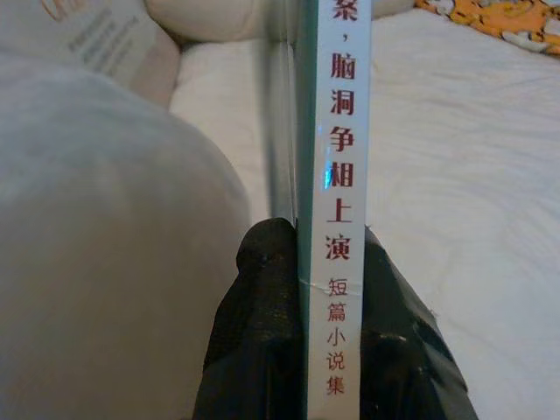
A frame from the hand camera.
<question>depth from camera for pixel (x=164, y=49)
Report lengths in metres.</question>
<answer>approximately 0.825 metres</answer>
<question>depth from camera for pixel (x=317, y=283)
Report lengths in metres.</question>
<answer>approximately 0.060 metres</answer>
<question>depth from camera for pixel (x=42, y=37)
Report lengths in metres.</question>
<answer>approximately 0.416 metres</answer>
